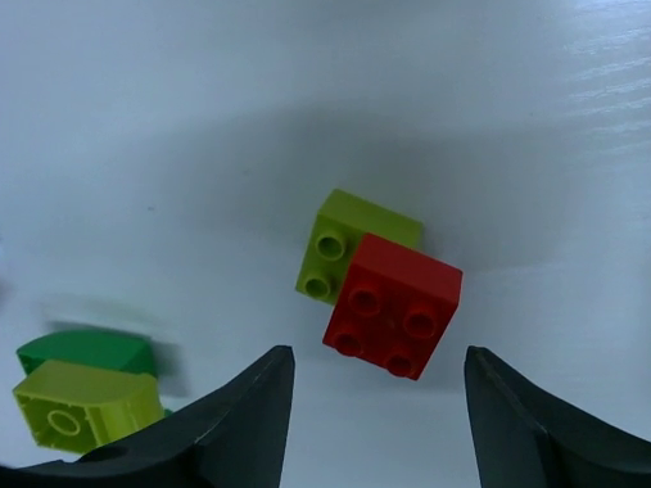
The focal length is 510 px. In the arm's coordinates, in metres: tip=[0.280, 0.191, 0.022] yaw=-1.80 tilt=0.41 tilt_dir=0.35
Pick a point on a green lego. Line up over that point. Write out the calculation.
Green lego: pixel (346, 217)
Spot straight below the gripper: (378, 355)
Offset right in the image ≈ -0.015 m
Offset up in the image ≈ 0.033 m
Image right, in the arm's axes = (cos(yaw), sin(yaw)) = (cos(-1.80), sin(-1.80)) = (-0.227, -0.974)
Image up, in the arm's axes = (-sin(yaw), cos(yaw)) = (0.974, -0.227)
Move = offset right × image right + offset up × image up = -0.015 × (-0.227, -0.974) + 0.033 × (0.974, -0.227) = (0.036, 0.007) m
New position = tip + move = (0.280, 0.191) + (0.036, 0.007) = (0.316, 0.198) m
Length of the move = √(0.036² + 0.007²) = 0.037 m
Lined up before moving (within 0.02 m)? 0.037 ≥ 0.02, so no
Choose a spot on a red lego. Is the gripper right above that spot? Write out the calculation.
Red lego: pixel (397, 302)
Spot straight below the gripper: (378, 355)
Offset right in the image ≈ 0.006 m
Offset up in the image ≈ 0.019 m
Image right, in the arm's axes = (cos(yaw), sin(yaw)) = (cos(-1.80), sin(-1.80)) = (-0.227, -0.974)
Image up, in the arm's axes = (-sin(yaw), cos(yaw)) = (0.974, -0.227)
Move = offset right × image right + offset up × image up = 0.006 × (-0.227, -0.974) + 0.019 × (0.974, -0.227) = (0.017, -0.010) m
New position = tip + move = (0.280, 0.191) + (0.017, -0.010) = (0.297, 0.181) m
Length of the move = √(0.017² + (-0.010)²) = 0.01972 m
Lined up (within 0.02 m)? 0.01972 < 0.02, so yes
